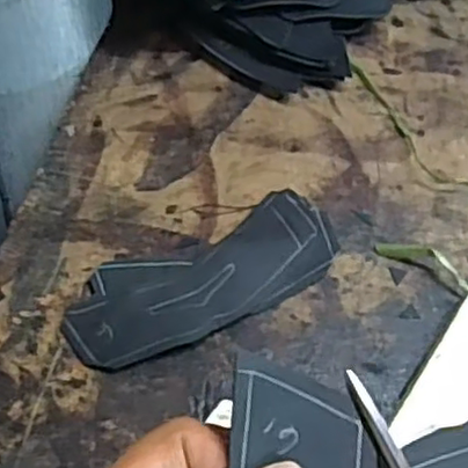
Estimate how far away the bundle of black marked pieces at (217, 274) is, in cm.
45.3
